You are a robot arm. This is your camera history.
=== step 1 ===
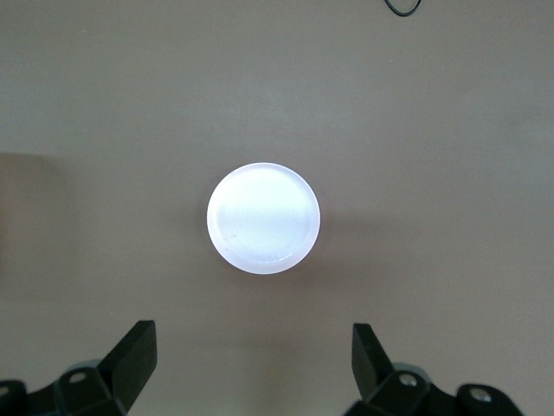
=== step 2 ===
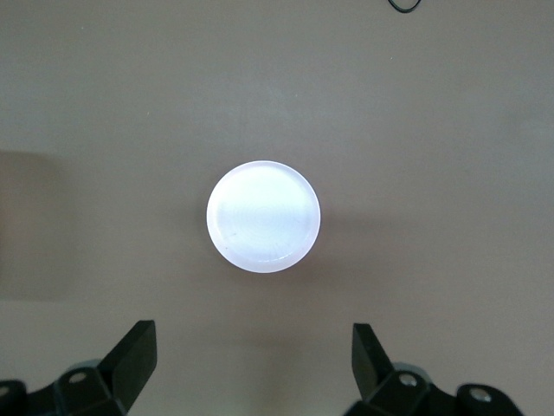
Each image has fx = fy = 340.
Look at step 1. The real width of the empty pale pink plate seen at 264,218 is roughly 18.3 centimetres.
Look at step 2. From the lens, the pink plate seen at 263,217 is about 55.2 centimetres away.
